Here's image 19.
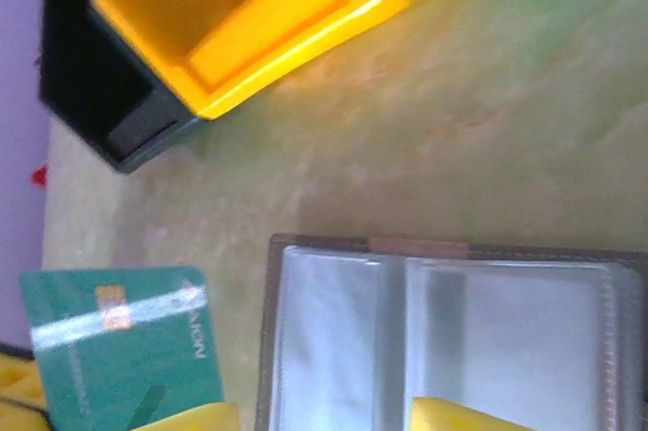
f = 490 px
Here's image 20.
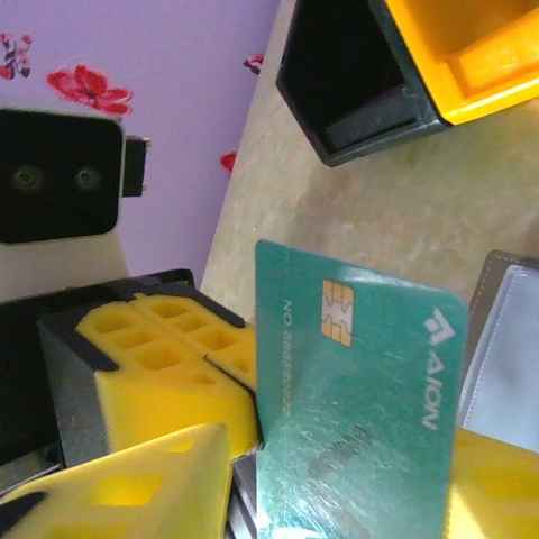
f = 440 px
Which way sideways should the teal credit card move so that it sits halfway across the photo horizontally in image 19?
Right.

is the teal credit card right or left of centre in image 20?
Right.

